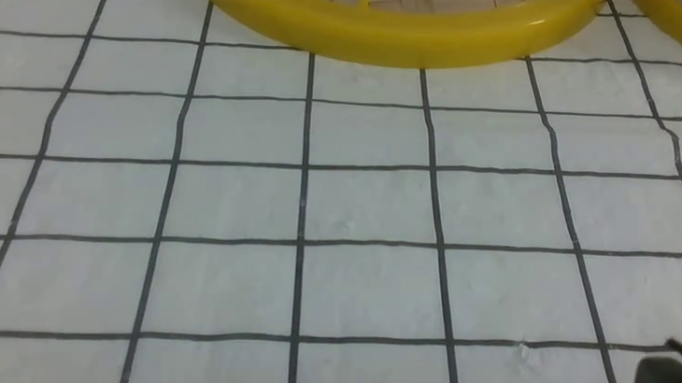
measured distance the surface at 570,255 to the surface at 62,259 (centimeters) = 17.0
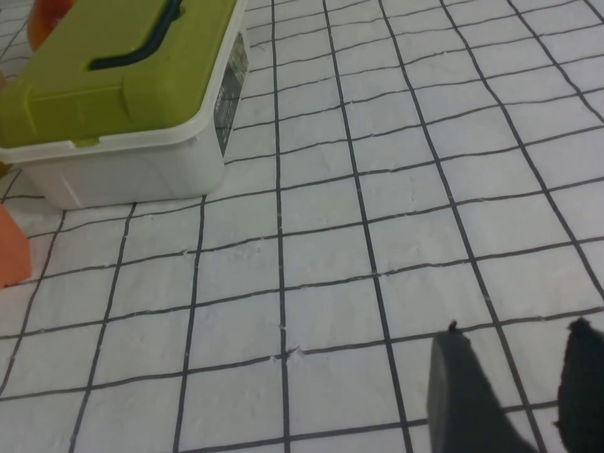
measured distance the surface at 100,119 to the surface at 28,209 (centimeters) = 12.0
